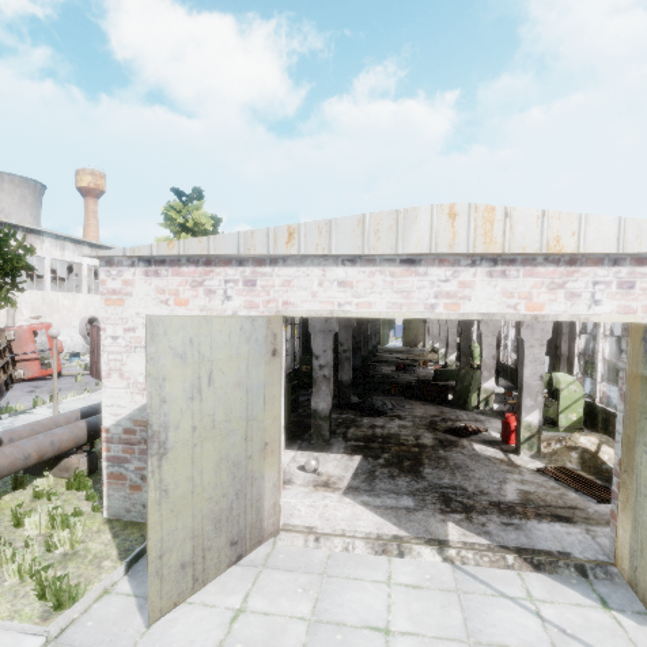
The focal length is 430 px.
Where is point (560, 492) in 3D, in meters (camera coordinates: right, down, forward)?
(5.33, 3.82, 9.66)

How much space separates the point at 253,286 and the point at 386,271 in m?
2.33

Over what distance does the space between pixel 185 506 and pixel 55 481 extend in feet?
20.7

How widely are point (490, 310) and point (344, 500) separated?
4.95 meters

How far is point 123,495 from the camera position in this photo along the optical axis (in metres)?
8.18

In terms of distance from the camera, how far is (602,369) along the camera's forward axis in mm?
14767

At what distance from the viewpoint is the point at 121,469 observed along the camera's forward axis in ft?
26.8

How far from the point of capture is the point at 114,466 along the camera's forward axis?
26.9 ft

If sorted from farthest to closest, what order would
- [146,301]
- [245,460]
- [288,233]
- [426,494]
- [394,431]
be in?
[394,431] → [426,494] → [146,301] → [288,233] → [245,460]

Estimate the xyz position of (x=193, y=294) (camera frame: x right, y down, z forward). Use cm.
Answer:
(-235, -51, 787)

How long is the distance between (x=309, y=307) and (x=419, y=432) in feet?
28.5

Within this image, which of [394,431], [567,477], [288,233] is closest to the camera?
[288,233]

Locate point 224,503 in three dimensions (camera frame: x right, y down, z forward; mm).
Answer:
(-1475, 2694, 6366)

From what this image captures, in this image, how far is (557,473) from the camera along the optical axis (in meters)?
10.6

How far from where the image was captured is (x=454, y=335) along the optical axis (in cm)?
2979

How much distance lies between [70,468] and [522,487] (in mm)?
10643

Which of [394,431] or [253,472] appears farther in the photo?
[394,431]

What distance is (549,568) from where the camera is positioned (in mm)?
6776

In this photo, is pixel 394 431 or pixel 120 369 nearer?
pixel 120 369

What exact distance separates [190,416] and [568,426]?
13898 millimetres

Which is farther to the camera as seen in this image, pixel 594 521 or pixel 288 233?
pixel 594 521

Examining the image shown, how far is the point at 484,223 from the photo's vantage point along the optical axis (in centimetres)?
680

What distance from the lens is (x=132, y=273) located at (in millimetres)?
8062
